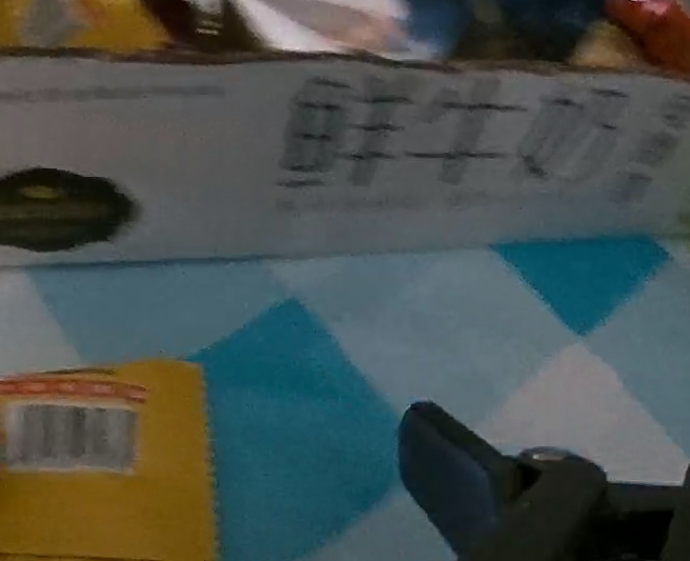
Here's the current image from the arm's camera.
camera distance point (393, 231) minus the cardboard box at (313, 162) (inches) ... 1.1
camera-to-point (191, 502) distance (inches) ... 5.7
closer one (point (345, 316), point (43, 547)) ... point (43, 547)
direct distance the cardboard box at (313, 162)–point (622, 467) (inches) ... 4.2
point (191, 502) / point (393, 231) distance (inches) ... 3.5
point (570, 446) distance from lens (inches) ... 7.4
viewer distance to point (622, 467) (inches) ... 7.3
